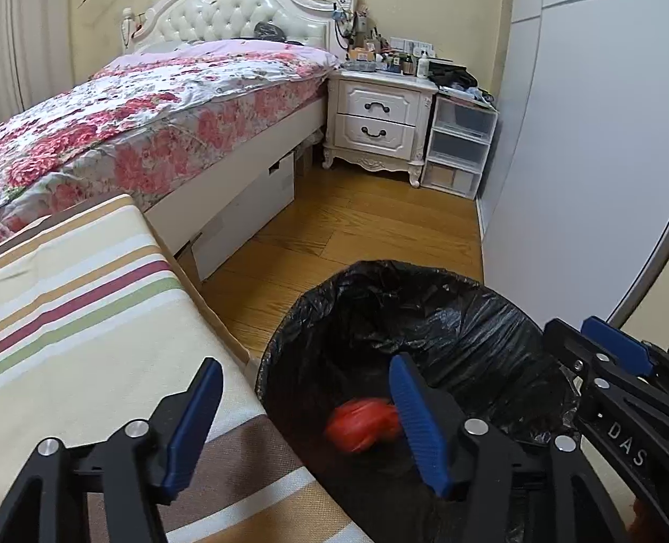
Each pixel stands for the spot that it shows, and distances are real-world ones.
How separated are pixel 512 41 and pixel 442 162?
79.8 centimetres

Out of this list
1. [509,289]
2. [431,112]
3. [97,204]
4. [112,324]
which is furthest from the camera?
[431,112]

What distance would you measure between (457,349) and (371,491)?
0.157m

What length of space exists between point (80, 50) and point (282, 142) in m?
2.597

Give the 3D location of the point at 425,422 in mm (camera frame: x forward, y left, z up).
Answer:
(81, -26, -41)

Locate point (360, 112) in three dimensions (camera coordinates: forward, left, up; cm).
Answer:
(150.6, -14.4, 79.7)

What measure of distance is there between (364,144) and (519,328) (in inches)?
59.29

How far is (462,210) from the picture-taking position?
157.1 cm

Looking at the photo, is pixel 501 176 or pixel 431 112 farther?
pixel 431 112

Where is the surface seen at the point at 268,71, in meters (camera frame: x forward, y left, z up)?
(1.026, 0.224, 0.737)

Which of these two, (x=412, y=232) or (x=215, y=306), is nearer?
(x=215, y=306)

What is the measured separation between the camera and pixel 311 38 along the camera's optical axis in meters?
1.599

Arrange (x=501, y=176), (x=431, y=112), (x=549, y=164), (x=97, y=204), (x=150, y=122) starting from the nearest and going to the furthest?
(x=97, y=204) → (x=150, y=122) → (x=549, y=164) → (x=501, y=176) → (x=431, y=112)

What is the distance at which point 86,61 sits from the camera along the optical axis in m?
1.889

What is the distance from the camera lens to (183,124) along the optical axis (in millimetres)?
668

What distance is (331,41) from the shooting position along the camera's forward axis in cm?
158.7

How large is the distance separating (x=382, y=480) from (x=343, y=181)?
1574mm

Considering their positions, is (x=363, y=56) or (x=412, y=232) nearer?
(x=412, y=232)

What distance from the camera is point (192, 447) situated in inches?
2.90

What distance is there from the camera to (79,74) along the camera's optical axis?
6.229ft

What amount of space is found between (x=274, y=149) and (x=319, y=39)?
1.011 metres

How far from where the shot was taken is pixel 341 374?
30.7 centimetres

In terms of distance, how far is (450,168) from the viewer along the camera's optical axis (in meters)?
1.605
